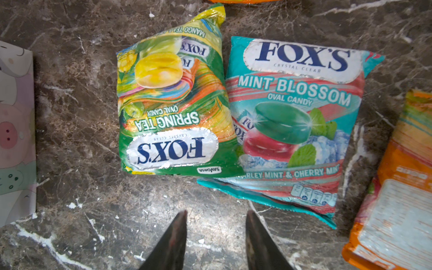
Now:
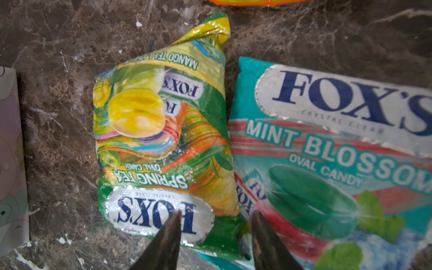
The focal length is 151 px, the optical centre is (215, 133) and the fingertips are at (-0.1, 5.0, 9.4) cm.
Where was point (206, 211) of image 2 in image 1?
[212, 141]
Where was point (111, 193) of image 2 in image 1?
[131, 142]
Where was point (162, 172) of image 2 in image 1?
[179, 112]
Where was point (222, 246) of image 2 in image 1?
[225, 162]
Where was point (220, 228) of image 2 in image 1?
[223, 149]
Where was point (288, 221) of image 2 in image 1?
[269, 137]
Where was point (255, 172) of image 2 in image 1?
[245, 111]
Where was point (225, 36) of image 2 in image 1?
[222, 18]
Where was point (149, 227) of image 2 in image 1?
[167, 160]
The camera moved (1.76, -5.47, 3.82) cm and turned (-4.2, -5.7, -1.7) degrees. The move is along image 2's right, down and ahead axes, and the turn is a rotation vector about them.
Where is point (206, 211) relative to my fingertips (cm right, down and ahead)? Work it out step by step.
Same point in image 1: (212, 141)
Lens distortion: small
Without the rotation = (212, 141) rotated by (4.2, 5.7, 1.7) degrees = (227, 130)
Parallax in y = 130 - 211 = -81 px
Pixels from centre = 130 - 133 = -3 px
Depth = (focal length * move down - pixels from centre * move ahead) / parallax = (151 * (-5.47) - (-3) * 3.82) / (-81) = (-825.97 - (-11.46)) / (-81) = -814.51 / (-81) = 10.1 cm
Right of the camera: about -0.6 cm
Down from the camera: about 4.8 cm
From the fingertips = (right, down, depth) - fingertips = (-0.6, 4.8, 10.1) - (-0.1, 5.0, 9.4) = (-0.5, -0.2, 0.7) cm
Between the fingers? maybe
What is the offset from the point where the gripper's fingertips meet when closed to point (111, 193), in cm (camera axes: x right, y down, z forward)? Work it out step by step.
Same point in image 1: (131, 142)
Lens distortion: small
Without the rotation = (131, 142) rotated by (4.2, 5.7, 1.7) degrees = (150, 129)
Parallax in y = 129 - 193 = -64 px
Pixels from centre = 129 - 133 = -4 px
Depth = (focal length * move down - pixels from centre * move ahead) / parallax = (151 * (-5.47) - (-4) * 3.82) / (-64) = (-825.97 - (-15.28)) / (-64) = -810.69 / (-64) = 12.7 cm
Right of the camera: about -8.8 cm
Down from the camera: about 4.7 cm
From the fingertips = (right, down, depth) - fingertips = (-8.8, 4.7, 12.7) - (-0.1, 5.0, 9.4) = (-8.7, -0.3, 3.3) cm
Between the fingers? no
